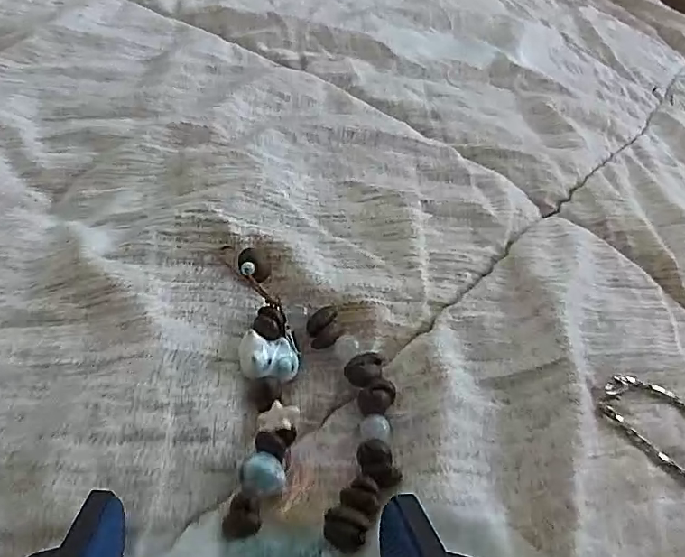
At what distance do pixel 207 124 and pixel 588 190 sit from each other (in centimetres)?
17.0

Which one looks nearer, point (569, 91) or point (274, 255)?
point (274, 255)

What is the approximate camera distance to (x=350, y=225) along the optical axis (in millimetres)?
189

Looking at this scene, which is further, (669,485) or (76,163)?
(76,163)

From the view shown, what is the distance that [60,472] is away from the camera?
0.12 metres

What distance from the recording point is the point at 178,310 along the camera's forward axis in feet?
0.50

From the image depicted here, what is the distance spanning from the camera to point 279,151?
0.690 feet

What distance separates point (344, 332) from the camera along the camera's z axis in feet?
0.52

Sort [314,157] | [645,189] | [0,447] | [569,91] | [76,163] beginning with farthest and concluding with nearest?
1. [569,91]
2. [645,189]
3. [314,157]
4. [76,163]
5. [0,447]

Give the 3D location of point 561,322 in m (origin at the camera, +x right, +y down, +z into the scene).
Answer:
(0.074, 0.013, 0.177)

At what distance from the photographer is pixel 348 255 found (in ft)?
0.59

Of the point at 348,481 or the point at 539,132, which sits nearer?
the point at 348,481

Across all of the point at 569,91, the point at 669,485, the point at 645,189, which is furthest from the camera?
the point at 569,91

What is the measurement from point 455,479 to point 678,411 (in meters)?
0.10

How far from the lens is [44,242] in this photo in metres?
0.16

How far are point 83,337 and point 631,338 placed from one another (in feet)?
0.60

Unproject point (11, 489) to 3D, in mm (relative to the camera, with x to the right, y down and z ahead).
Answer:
(-79, 50, 110)

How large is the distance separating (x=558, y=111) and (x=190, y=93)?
0.20m

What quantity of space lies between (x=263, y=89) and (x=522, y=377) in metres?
0.17

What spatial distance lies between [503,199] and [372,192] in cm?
5.5

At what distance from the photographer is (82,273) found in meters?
0.15

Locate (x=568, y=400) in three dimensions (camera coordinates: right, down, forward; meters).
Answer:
(0.069, 0.034, 0.156)

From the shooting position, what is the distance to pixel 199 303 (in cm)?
15.6
